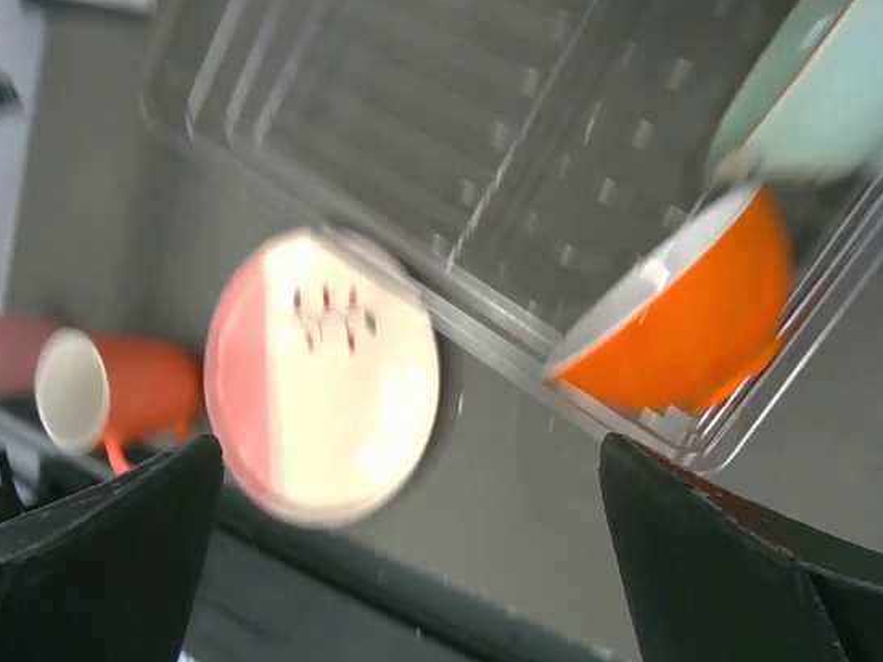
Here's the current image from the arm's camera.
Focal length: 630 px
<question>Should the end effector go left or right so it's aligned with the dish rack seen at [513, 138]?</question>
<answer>Right.</answer>
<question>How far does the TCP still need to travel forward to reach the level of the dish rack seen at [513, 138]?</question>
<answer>28.3cm in the pointing direction.</answer>
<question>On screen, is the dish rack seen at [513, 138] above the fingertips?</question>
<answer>Yes.</answer>
